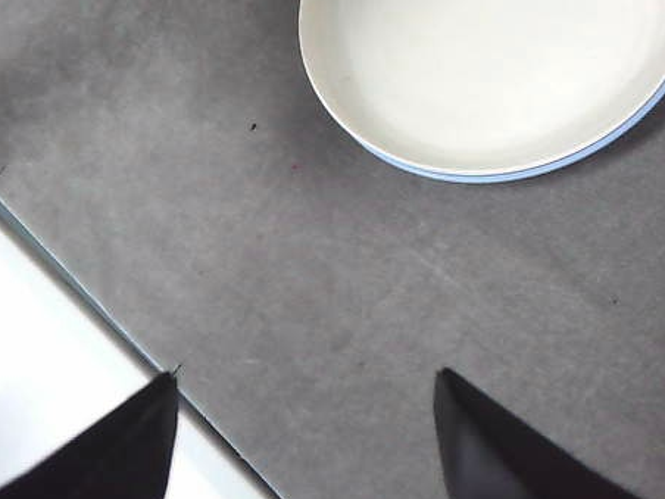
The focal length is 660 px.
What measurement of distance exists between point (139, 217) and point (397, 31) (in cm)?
20.0

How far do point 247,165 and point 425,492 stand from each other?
214mm

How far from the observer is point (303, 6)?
388 millimetres

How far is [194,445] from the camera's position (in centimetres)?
37.2

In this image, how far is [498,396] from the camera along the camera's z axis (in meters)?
0.327

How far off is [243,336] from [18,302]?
0.569 ft

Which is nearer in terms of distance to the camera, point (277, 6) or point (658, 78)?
point (658, 78)

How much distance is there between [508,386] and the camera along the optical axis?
1.071ft

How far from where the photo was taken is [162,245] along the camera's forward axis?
41.6 centimetres

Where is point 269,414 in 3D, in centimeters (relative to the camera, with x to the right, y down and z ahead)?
(-3.4, 9.0, 36.3)

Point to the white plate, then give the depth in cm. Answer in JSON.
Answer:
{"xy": [505, 22], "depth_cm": 37.1}

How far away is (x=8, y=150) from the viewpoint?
48.4cm

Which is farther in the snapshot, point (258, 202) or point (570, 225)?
point (258, 202)

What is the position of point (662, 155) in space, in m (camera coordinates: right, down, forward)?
(0.160, -0.046, 0.331)

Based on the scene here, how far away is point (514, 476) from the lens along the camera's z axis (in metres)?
0.086

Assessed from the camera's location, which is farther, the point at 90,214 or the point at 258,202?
the point at 90,214

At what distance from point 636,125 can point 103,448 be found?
321 mm

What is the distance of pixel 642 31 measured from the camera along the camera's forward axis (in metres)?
0.341
